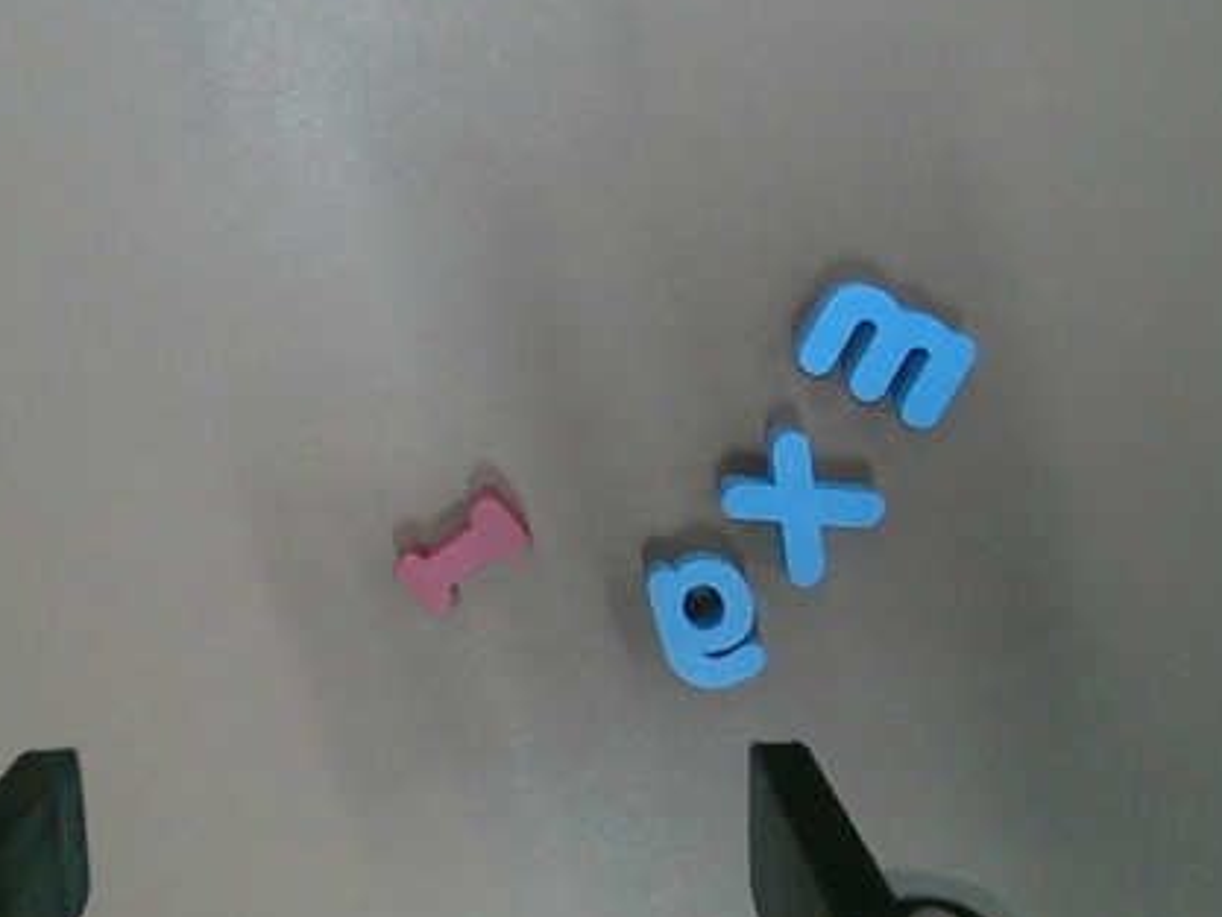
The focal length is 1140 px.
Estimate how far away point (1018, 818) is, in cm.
29.0
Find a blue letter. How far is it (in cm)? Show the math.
Pixel: (912, 355)
Opposite edges: (812, 313), (957, 390)
Size in pixels = √((957 - 812)² + (390 - 313)²) = 164 px
Actual size ≈ 3.9 cm
Depth = focal length × actual size / size in pixels = 1140 × 3.9 / 164 = 27.1 cm
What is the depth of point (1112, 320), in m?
0.264
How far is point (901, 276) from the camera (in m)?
0.264
